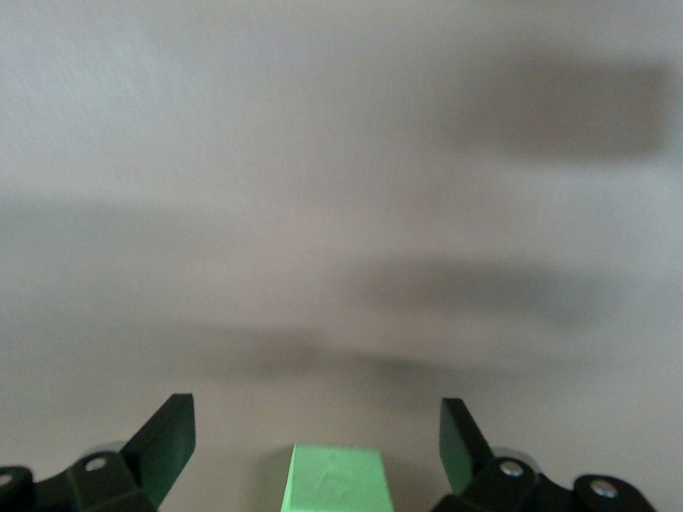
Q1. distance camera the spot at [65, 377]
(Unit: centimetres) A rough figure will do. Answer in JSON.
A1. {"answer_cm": 26}

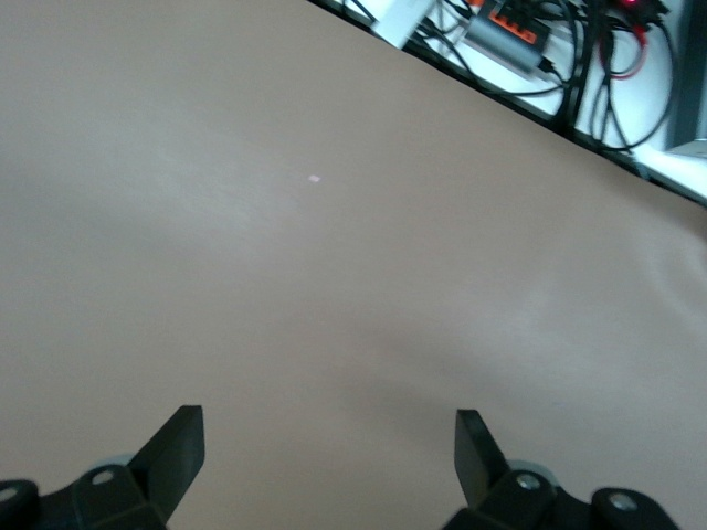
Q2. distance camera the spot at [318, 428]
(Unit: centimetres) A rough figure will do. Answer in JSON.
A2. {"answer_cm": 51}

